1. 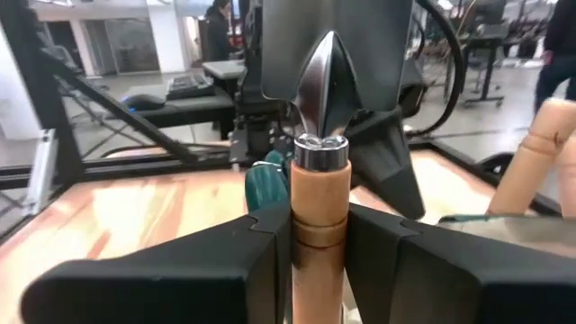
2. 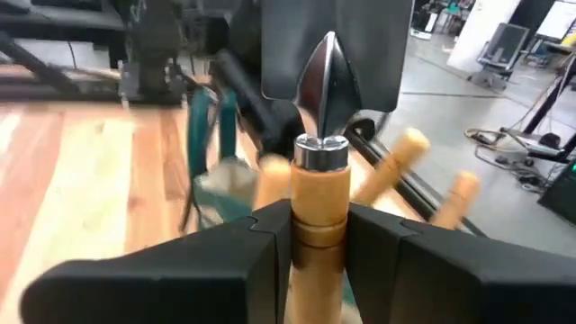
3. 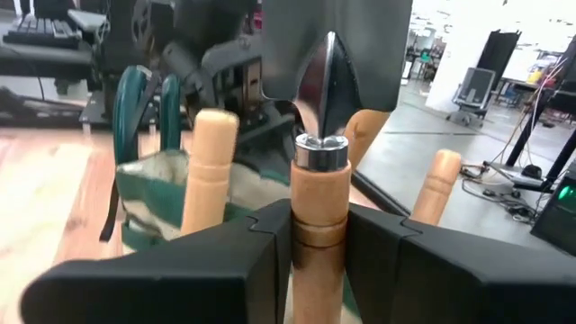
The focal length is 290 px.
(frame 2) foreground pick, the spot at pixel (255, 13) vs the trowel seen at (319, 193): The trowel seen at (319, 193)
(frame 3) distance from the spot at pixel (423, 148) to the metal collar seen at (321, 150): 393 cm
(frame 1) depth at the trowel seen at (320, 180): 8 cm
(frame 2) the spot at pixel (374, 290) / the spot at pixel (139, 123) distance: 53 cm
